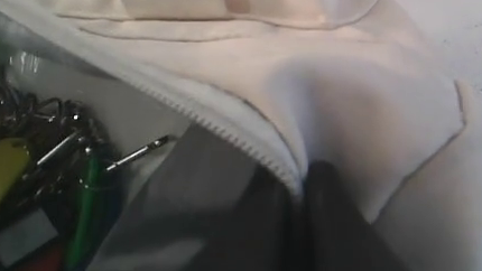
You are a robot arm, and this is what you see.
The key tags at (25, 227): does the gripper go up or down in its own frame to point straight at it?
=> Down.
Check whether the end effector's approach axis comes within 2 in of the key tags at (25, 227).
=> No.
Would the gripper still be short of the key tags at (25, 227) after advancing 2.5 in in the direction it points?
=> Yes.
